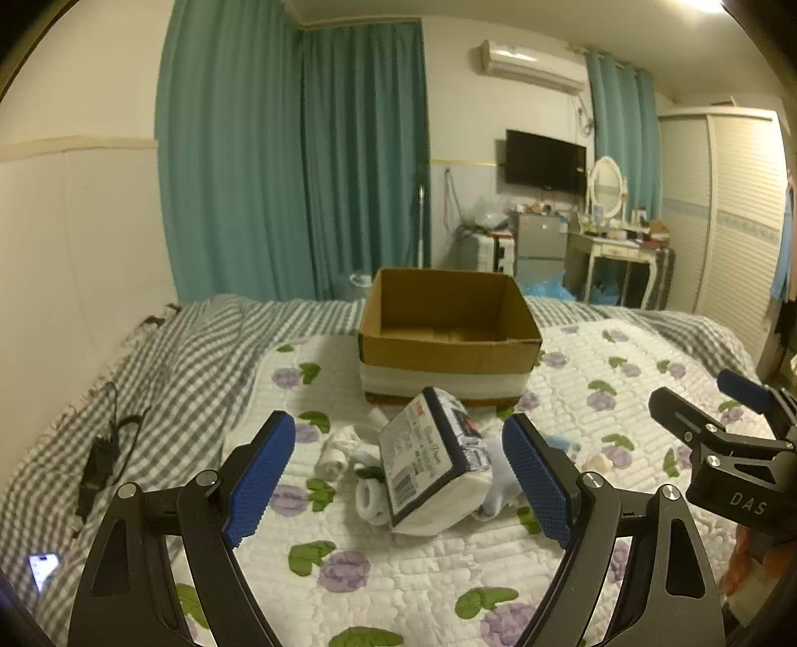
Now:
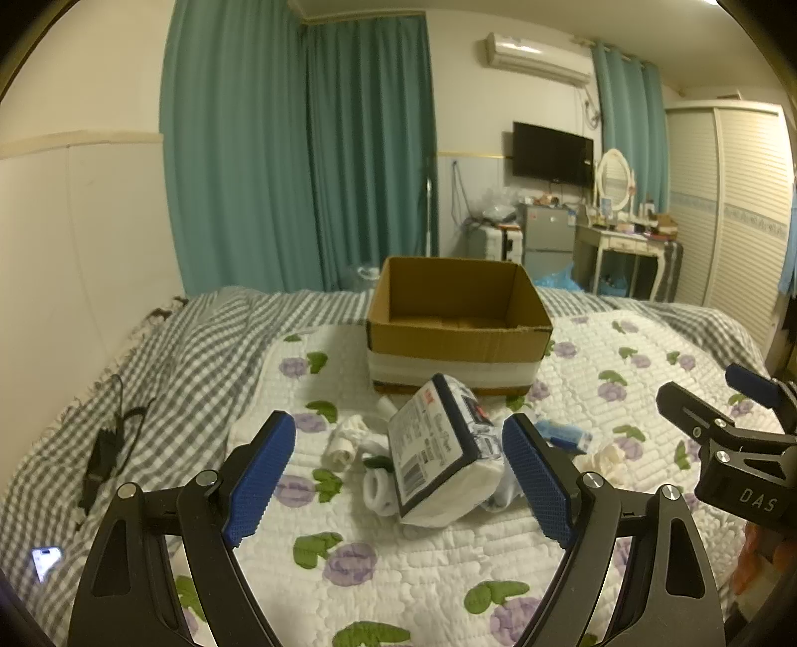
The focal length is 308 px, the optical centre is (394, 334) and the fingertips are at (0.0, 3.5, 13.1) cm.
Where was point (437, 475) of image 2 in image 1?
[428, 486]
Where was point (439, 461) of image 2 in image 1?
[429, 473]
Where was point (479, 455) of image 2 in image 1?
[468, 467]
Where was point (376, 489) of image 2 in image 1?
[368, 498]
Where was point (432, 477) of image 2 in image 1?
[423, 488]
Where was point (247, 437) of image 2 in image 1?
[245, 440]
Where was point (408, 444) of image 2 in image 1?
[398, 455]
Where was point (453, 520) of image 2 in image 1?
[443, 529]
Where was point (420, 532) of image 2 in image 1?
[411, 540]
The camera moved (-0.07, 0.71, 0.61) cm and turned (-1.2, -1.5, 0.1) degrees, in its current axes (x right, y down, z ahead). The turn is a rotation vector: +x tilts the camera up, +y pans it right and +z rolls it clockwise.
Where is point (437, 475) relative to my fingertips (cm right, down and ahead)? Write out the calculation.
Match in image 1: (428, 486)
Lens distortion: small
Without the rotation = (428, 486) rotated by (1.2, 1.5, -0.1) degrees = (436, 478)
Shift in y = 478 - 475 = 3 px, too small to triangulate
Estimated depth ≈ 19.6 cm
Right of the camera ≈ 3.0 cm
Down from the camera ≈ 9.8 cm
From the fingertips = (right, down, depth) - fingertips = (3.0, 9.8, 19.6) - (0.0, 3.5, 13.1) = (3.0, 6.3, 6.5) cm
Is that point where the fingertips would close? no
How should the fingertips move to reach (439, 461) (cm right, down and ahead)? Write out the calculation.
Match in image 1: (429, 473)
Lens distortion: small
Without the rotation = (429, 473) rotated by (1.2, 1.5, -0.1) degrees = (437, 466)
Shift in y = 466 - 461 = 5 px, too small to triangulate
Estimated depth ≈ 20.2 cm
Right of the camera ≈ 3.1 cm
Down from the camera ≈ 9.0 cm
From the fingertips = (right, down, depth) - fingertips = (3.1, 9.0, 20.2) - (0.0, 3.5, 13.1) = (3.1, 5.5, 7.1) cm
Is that point where the fingertips would close? no
